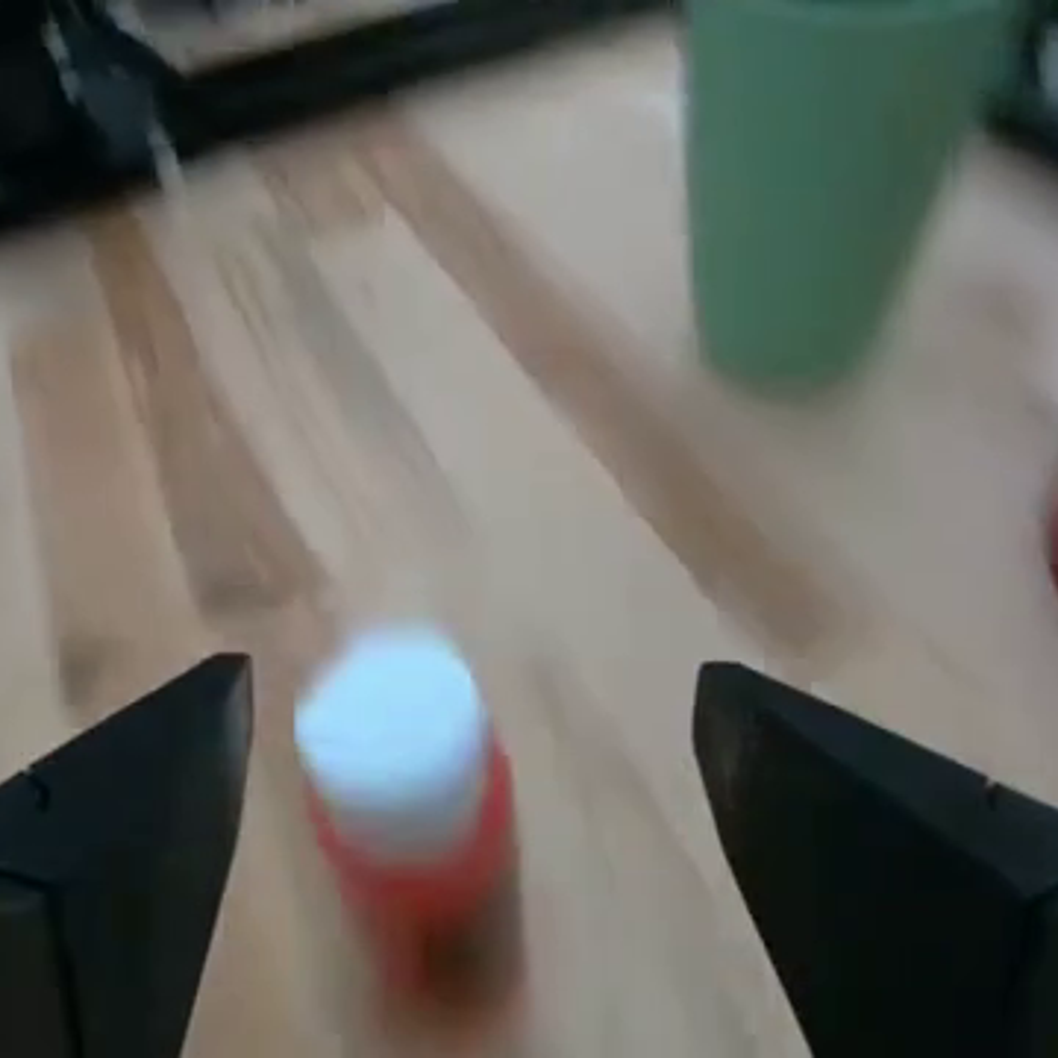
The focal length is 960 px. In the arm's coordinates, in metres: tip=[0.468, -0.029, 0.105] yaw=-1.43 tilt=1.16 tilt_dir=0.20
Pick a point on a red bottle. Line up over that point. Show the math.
Red bottle: at (409, 794)
Where the gripper would land: (529, 1054)
Offset right in the picture ≈ -0.012 m
Offset up in the picture ≈ 0.003 m
Picture right, in the arm's axes = (cos(yaw), sin(yaw)) = (cos(-1.43), sin(-1.43)) = (0.140, -0.990)
Picture up, in the arm's axes = (-sin(yaw), cos(yaw)) = (0.990, 0.140)
Move = offset right × picture right + offset up × picture up = -0.012 × (0.140, -0.990) + 0.003 × (0.990, 0.140) = (0.001, 0.012) m
Goal = tip + move = (0.468, -0.029) + (0.001, 0.012) = (0.469, -0.017) m
Length of the move = √(0.001² + 0.012²) = 0.012 m
Lined up to begin with (within 0.02 m)? 0.012 < 0.02, so yes
